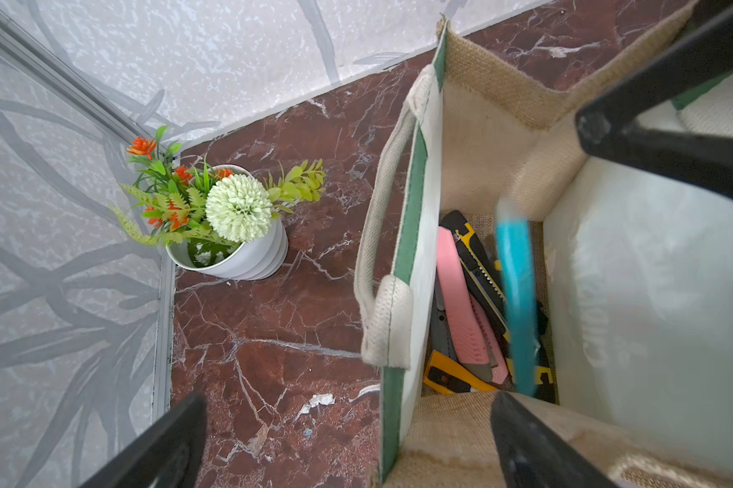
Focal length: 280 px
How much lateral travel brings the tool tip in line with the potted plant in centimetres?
13.3 left
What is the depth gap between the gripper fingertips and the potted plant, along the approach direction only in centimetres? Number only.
19.3
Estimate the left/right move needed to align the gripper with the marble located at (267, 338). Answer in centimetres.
11.4 left
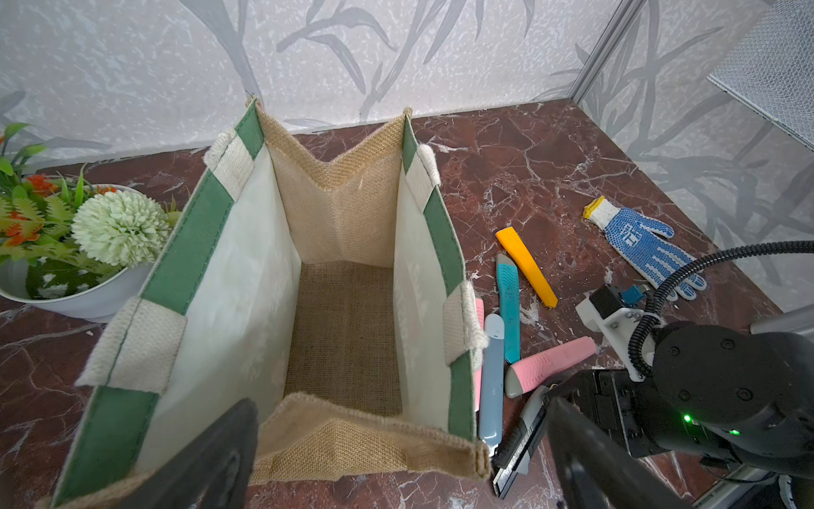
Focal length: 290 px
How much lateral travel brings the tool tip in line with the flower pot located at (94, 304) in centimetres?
29.1 left
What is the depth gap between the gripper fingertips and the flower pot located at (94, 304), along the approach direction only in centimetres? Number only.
15.5
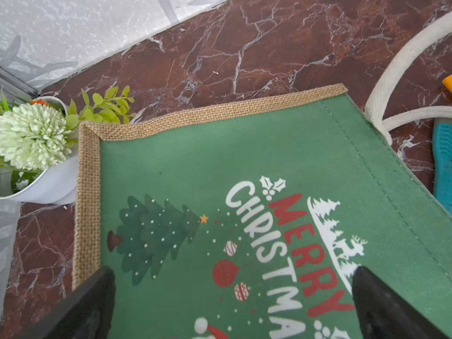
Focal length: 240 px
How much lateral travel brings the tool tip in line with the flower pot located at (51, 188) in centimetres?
21.8 left
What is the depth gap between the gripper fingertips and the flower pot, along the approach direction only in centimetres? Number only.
16.6
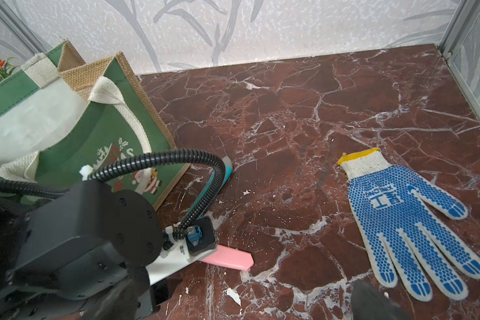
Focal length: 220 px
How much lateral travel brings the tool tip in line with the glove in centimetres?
23.2 right
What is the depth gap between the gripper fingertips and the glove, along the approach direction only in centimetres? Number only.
17.6
